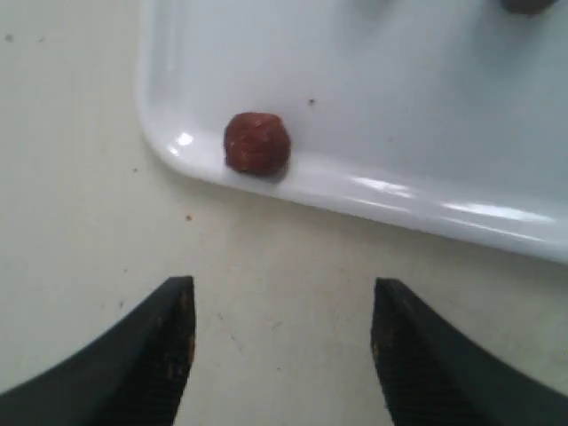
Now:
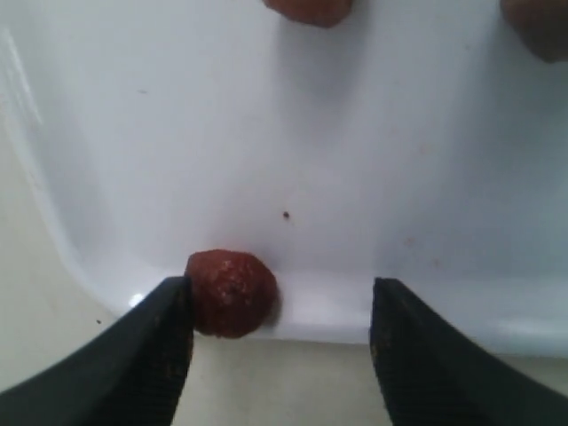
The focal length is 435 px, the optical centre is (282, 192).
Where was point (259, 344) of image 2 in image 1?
[258, 212]
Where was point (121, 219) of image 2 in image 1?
[189, 84]
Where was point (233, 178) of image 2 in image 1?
[282, 69]
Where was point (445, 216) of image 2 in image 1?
[420, 126]
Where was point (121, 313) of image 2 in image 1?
[164, 159]
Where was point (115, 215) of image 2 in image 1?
[186, 80]
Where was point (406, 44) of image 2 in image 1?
out of view
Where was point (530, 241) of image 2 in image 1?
[472, 157]
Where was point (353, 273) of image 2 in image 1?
[346, 161]
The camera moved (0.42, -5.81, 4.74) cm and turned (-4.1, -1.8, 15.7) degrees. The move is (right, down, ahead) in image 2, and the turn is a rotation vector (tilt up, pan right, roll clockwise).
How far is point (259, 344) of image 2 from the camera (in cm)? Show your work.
Same point in image 1: (258, 212)
Lens distortion: small
With the camera's turn undone = (258, 212) rotated by (4.1, 1.8, -15.7) degrees = (274, 185)
Shift in y = 185 - 344 = -159 px
Pixels from centre = 185 - 192 = -7 px
Depth = (focal length * move down - pixels from centre * move ahead) / shift = (435 * (-5.81) - (-7) * 4.74) / (-159) = (-2527.35 - (-33.18)) / (-159) = -2494.17 / (-159) = 15.7 cm
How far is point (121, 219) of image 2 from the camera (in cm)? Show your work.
Same point in image 1: (189, 84)
Lens distortion: small
With the camera's turn undone = (189, 84) rotated by (4.1, 1.8, -15.7) degrees = (171, 80)
Shift in y = 80 - 219 = -139 px
Pixels from centre = 80 - 192 = -112 px
Depth = (focal length * move down - pixels from centre * move ahead) / shift = (435 * (-5.81) - (-112) * 4.74) / (-139) = (-2527.35 - (-530.88)) / (-139) = -1996.47 / (-139) = 14.4 cm
